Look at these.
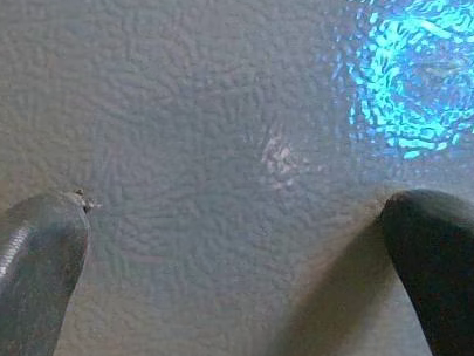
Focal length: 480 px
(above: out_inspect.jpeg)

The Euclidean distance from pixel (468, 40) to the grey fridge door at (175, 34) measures 6 cm.
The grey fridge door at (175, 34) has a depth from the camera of 10 cm.
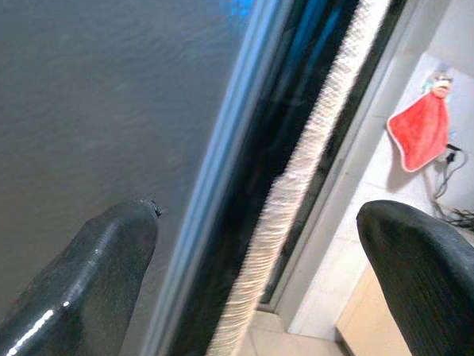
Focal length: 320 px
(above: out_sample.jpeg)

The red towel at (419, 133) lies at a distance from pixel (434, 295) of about 117 cm.
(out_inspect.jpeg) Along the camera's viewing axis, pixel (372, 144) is 10 cm out.
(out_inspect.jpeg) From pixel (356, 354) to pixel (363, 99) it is 6 cm.
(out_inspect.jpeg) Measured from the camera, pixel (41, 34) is 9 cm away.
